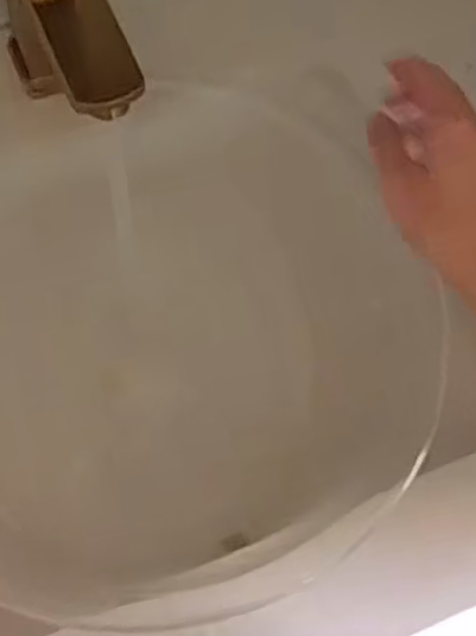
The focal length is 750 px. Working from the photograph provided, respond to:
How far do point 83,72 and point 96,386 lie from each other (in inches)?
8.06

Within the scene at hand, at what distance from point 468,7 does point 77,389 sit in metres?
0.432

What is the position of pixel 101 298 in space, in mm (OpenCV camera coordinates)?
(-98, -13, 528)

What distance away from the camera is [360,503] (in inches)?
17.24

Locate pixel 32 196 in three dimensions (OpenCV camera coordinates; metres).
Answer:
(-0.151, -0.088, 0.543)

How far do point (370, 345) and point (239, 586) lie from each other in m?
0.172

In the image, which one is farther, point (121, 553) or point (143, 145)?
point (143, 145)

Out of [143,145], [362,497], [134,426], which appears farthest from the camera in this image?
[143,145]

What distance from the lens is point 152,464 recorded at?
1.587 ft

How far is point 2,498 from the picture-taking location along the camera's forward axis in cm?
46.2

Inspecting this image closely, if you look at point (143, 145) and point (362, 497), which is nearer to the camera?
point (362, 497)

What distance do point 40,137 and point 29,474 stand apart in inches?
9.65

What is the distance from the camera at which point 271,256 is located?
1.740 ft

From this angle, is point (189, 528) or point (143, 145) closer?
point (189, 528)

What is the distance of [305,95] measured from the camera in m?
0.559

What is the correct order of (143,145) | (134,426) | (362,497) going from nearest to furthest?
1. (362,497)
2. (134,426)
3. (143,145)

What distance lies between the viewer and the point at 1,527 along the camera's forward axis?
0.451 metres

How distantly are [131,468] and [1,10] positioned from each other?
0.334 metres

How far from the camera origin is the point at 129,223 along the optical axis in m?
0.543

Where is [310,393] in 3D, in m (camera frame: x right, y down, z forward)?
(0.045, 0.050, 0.492)

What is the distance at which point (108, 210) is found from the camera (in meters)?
0.546

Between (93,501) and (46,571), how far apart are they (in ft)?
0.169

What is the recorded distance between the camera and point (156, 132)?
1.818 feet
